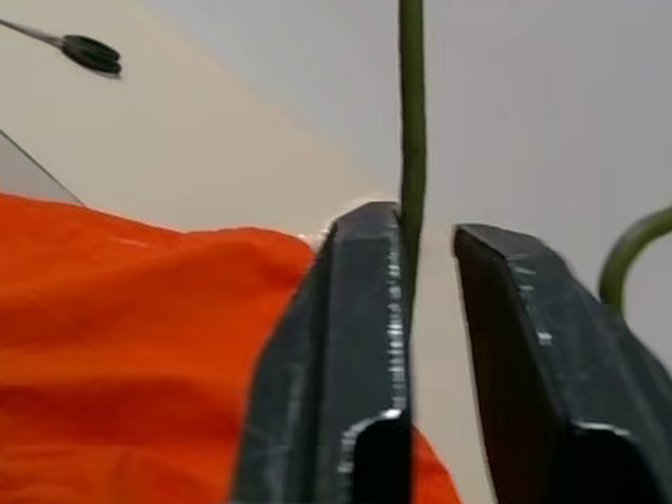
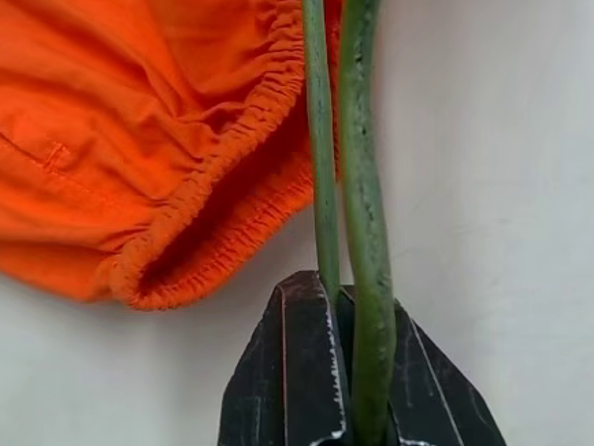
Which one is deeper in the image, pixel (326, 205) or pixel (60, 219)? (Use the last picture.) pixel (60, 219)
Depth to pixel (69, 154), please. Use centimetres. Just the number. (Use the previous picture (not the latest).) 50.1
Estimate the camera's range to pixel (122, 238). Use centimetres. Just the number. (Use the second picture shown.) 14.4
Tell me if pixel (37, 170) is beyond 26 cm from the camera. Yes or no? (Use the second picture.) no
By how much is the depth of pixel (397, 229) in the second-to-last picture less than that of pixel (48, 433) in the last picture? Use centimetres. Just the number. 6.2
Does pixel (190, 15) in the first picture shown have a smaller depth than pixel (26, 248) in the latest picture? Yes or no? no
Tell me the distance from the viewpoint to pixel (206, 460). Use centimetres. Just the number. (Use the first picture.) 29.6
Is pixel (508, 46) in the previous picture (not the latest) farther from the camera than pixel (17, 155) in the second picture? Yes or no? yes
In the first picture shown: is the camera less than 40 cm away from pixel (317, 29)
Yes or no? no
